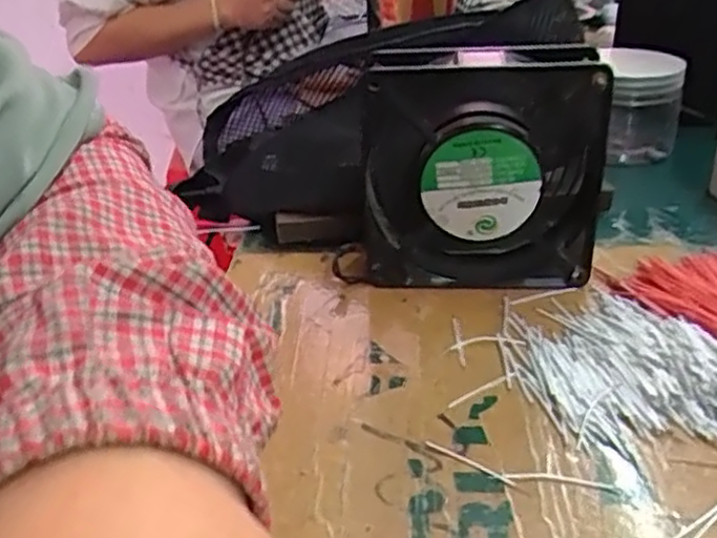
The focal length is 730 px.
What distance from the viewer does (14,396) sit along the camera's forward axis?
173 mm

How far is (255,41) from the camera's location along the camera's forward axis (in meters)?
1.215

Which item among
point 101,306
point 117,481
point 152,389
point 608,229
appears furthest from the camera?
point 608,229

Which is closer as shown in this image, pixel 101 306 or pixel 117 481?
pixel 117 481

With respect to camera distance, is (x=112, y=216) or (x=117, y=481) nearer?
(x=117, y=481)

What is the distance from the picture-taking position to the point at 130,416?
0.165 meters

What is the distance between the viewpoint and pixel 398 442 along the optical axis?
0.992 ft

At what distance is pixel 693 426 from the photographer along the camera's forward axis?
0.971 feet

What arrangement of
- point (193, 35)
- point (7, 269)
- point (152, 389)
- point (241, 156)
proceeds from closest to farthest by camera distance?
point (152, 389) → point (7, 269) → point (241, 156) → point (193, 35)

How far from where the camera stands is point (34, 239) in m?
0.233

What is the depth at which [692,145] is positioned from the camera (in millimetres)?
542

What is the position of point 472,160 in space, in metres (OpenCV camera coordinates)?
(0.057, -0.054, 0.363)

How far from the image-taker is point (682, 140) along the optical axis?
1.804 feet

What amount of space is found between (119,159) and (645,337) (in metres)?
0.249

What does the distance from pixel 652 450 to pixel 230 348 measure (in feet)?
0.589

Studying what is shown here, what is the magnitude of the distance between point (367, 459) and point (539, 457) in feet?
0.222

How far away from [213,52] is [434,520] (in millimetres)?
1028

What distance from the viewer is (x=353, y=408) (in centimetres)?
32.0

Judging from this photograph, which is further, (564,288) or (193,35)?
(193,35)

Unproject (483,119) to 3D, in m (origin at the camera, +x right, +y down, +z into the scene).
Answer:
(0.062, -0.074, 0.363)

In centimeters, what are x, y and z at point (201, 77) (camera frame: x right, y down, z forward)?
(-25.3, -30.8, 118.1)

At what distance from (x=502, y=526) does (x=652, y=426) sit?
0.082m

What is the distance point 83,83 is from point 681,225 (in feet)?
1.147
